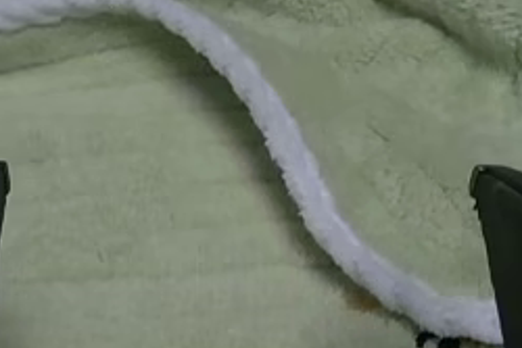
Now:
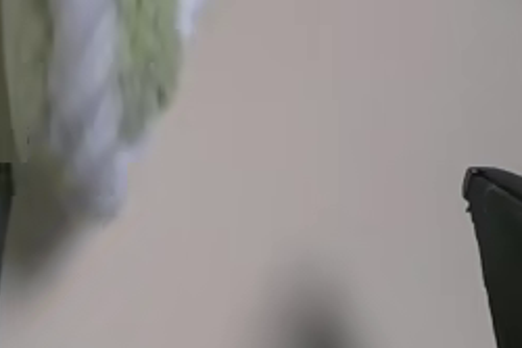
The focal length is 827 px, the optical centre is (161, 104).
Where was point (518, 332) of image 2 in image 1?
on the gripper
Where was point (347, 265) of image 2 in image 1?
out of view
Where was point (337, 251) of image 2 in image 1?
out of view
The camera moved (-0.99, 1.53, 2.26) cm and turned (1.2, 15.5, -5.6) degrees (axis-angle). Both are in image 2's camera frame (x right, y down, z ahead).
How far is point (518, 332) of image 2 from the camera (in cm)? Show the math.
Same point in image 1: it moves with the camera, so can't triangulate
Estimated depth: about 10.1 cm
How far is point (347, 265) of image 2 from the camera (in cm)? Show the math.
Same point in image 1: out of view, so can't triangulate
Estimated depth: about 15.0 cm
